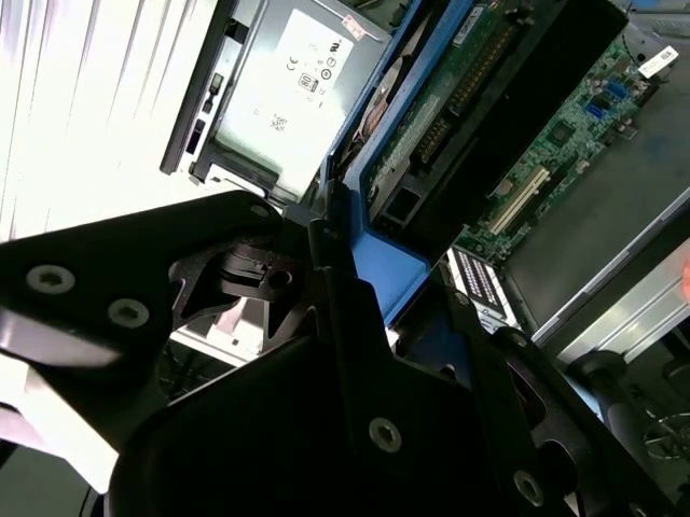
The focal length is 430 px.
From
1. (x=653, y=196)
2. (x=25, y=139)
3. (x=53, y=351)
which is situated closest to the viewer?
(x=53, y=351)

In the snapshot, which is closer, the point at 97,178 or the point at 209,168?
the point at 209,168

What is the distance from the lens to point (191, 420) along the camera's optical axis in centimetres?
6.1

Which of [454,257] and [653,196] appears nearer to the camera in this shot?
[653,196]

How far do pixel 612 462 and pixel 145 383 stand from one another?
0.097m

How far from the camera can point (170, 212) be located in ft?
0.303

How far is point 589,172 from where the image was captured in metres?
0.436

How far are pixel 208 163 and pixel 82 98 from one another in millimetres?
255

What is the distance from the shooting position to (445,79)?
12.4 centimetres

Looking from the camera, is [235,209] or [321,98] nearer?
[235,209]

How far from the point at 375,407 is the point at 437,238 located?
68 mm

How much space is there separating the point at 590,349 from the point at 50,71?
0.740 m

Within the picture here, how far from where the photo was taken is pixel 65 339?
6.2 centimetres

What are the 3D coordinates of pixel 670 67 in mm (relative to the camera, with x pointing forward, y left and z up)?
(400, -309, 179)

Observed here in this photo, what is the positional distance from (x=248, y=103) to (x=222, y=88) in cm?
2.0

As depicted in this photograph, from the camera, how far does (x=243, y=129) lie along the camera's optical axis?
300 mm

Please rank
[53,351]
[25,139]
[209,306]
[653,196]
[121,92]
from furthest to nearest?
[25,139]
[121,92]
[653,196]
[209,306]
[53,351]

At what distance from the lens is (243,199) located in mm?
108

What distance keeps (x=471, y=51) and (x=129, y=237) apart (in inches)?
3.85

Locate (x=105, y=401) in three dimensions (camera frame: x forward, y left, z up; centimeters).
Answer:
(6.5, 3.7, -2.2)

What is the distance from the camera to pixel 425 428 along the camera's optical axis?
0.238 feet

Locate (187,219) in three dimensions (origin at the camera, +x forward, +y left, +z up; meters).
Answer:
(0.093, 0.034, 0.008)

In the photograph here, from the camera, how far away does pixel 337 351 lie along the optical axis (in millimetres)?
77
